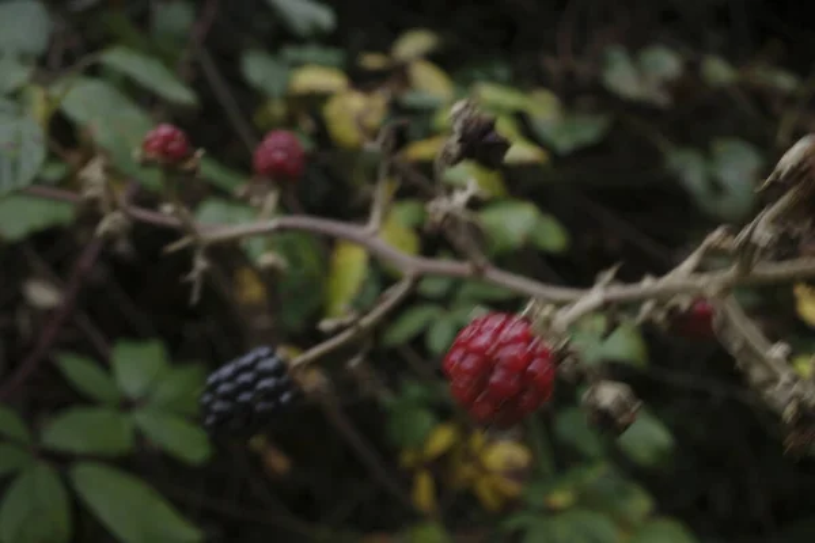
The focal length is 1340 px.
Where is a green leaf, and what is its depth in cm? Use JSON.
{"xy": [109, 122], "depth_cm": 30.6}
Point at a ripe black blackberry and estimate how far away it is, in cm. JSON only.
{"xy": [249, 392], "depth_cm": 25.7}
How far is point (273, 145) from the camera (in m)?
0.297
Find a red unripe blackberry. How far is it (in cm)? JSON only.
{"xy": [499, 369], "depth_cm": 22.3}
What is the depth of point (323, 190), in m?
0.411
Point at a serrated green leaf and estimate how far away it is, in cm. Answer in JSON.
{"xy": [148, 73], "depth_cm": 31.9}
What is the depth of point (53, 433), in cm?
30.9
